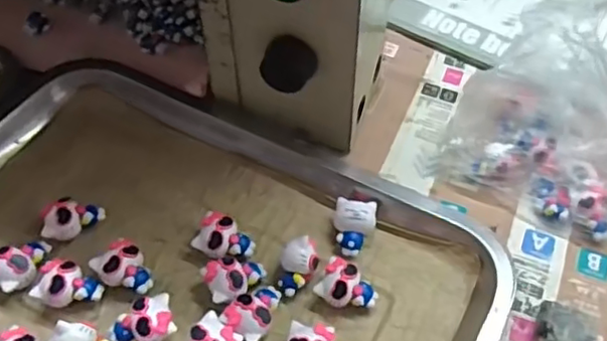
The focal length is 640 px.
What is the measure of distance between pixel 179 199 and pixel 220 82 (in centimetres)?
8.4

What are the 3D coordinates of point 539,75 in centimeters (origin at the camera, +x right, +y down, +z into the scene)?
(15.2, -6.1, 39.8)

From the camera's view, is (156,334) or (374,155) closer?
(156,334)

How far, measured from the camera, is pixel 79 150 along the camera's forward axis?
44.6 cm

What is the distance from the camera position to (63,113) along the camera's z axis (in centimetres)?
45.7

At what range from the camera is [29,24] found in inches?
19.81

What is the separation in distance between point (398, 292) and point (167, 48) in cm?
25.5

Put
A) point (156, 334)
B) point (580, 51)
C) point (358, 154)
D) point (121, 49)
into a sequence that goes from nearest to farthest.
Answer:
point (156, 334) < point (580, 51) < point (358, 154) < point (121, 49)

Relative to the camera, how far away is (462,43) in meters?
0.506

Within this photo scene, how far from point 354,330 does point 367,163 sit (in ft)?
0.408

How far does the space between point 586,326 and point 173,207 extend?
264 millimetres

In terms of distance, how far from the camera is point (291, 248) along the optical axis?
0.375 m

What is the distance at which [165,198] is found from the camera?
1.394 feet

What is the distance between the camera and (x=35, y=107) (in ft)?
1.495

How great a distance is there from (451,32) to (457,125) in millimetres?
123

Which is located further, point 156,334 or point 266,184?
point 266,184

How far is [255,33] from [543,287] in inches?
9.31

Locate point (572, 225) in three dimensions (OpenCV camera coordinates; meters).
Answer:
(0.177, 0.036, 0.404)

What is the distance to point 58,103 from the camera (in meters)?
0.458

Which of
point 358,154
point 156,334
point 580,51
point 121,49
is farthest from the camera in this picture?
point 121,49

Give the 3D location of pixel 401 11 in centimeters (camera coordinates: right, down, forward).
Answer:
(8.2, -13.3, 52.6)

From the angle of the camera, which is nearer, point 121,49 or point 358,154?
point 358,154

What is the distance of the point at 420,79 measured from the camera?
19.36 inches
